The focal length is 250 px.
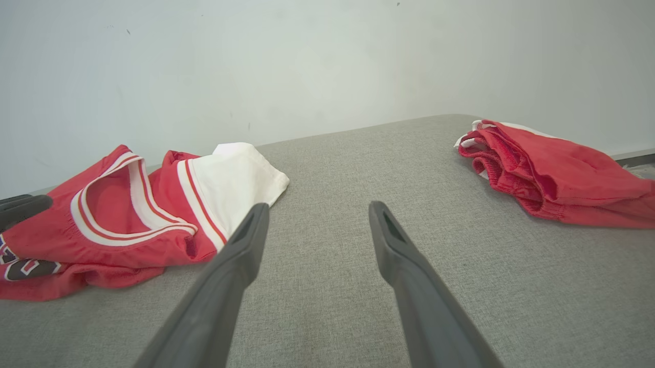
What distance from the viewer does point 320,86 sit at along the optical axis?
0.597 meters

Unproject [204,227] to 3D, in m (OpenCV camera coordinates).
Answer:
(-0.125, 0.025, 0.250)

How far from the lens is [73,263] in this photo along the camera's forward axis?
0.219 meters

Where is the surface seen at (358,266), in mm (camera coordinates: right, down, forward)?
(26, 55, 214)

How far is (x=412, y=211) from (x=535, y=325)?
0.131 metres

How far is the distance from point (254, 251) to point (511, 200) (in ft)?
0.883

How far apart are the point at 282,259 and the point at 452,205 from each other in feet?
0.583

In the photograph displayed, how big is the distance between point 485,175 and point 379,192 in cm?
12.3

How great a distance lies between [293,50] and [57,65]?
1.785ft

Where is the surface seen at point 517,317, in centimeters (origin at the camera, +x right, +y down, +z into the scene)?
(13.2, 8.1, 17.0)

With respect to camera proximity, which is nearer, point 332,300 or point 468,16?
point 332,300

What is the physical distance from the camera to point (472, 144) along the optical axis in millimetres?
295

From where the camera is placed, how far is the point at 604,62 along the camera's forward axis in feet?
1.943

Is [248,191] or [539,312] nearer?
[539,312]

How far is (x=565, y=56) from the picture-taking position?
583mm

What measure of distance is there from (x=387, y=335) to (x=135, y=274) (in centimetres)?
22.6

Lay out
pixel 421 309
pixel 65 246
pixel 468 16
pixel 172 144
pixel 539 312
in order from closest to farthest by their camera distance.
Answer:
pixel 421 309 → pixel 539 312 → pixel 65 246 → pixel 468 16 → pixel 172 144

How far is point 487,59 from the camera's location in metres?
0.581

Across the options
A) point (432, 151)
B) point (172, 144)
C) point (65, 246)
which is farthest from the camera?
point (172, 144)

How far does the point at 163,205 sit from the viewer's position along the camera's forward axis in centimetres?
27.2

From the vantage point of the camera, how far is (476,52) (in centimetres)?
57.2

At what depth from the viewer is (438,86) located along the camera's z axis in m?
0.610

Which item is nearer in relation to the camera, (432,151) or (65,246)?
(65,246)
